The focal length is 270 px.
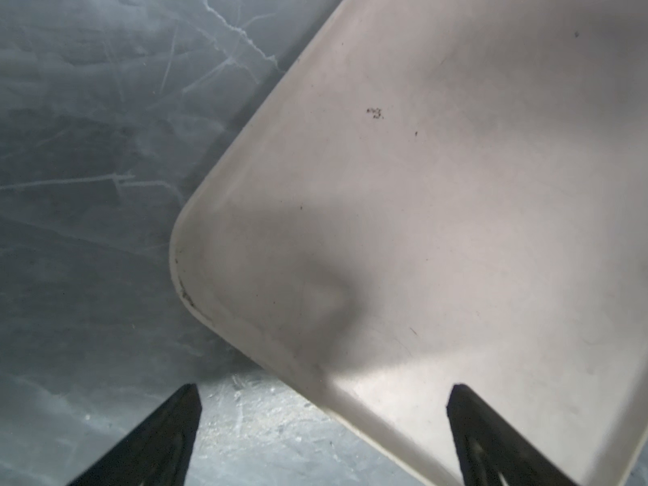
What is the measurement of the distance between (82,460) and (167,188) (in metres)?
0.12

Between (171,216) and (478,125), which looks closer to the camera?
(171,216)

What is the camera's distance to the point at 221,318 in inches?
5.03

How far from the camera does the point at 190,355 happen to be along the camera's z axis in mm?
126

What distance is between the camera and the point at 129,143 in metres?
0.13

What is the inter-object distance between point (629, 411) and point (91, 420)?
0.29 meters

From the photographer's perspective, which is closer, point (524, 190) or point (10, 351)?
point (10, 351)

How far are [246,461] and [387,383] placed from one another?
0.248 ft

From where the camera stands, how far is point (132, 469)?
0.06 meters

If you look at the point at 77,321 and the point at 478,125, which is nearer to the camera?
the point at 77,321

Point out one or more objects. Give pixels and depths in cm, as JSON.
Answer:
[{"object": "tray", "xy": [480, 219], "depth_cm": 14.5}]

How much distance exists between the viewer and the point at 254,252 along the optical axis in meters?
0.13

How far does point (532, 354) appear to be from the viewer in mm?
149

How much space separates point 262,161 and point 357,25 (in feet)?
0.28

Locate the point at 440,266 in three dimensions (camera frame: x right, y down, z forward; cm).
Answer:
(6.1, 1.2, 14.2)

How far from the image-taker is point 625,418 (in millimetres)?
159

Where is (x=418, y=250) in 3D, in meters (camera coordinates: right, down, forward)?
(0.049, 0.004, 0.140)

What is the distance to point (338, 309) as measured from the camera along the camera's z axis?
0.14 metres
